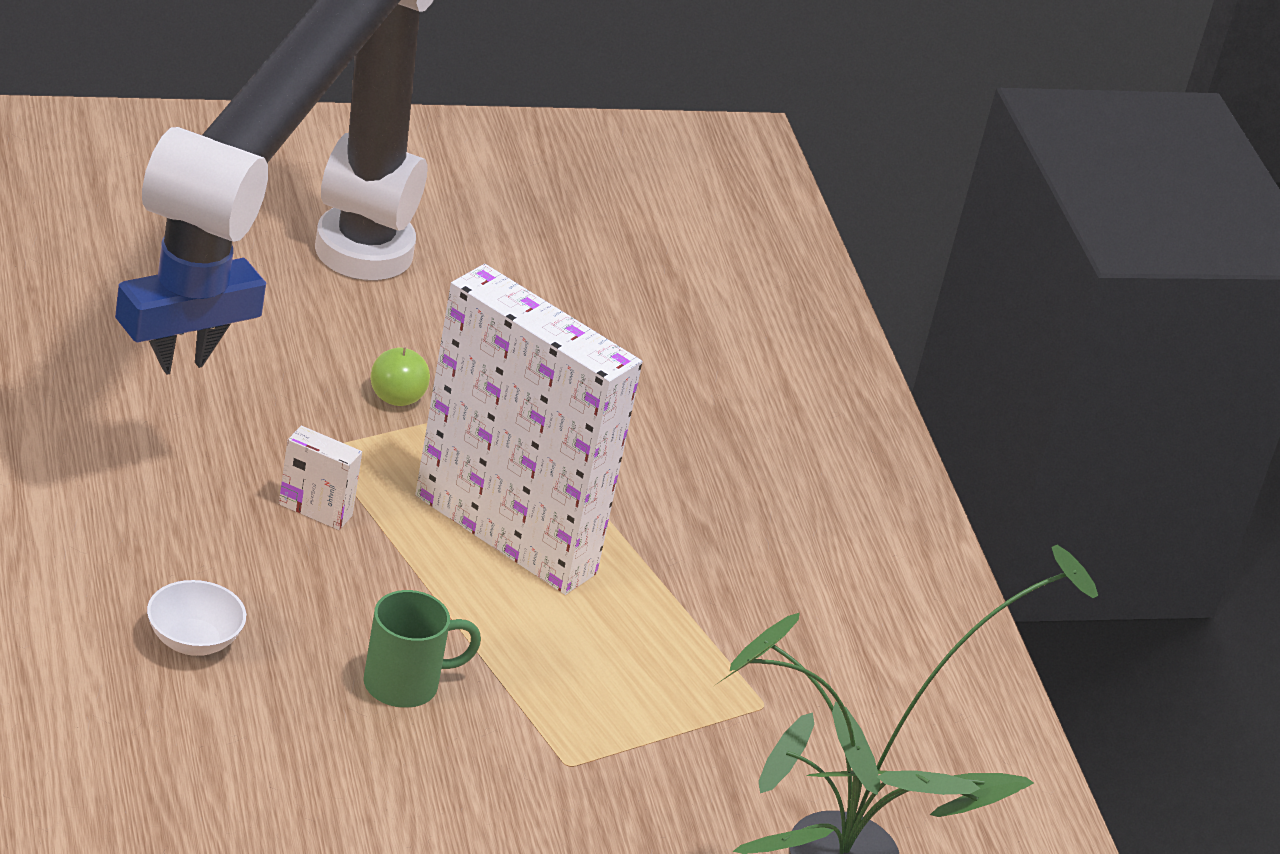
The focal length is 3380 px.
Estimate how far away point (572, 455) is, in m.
3.341
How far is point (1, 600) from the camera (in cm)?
328.4
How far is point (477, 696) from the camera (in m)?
3.292
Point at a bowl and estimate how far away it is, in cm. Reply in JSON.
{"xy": [196, 616], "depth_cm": 330.5}
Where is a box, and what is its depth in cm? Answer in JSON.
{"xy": [320, 477], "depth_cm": 342.6}
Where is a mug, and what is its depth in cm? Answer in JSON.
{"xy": [411, 648], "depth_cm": 321.4}
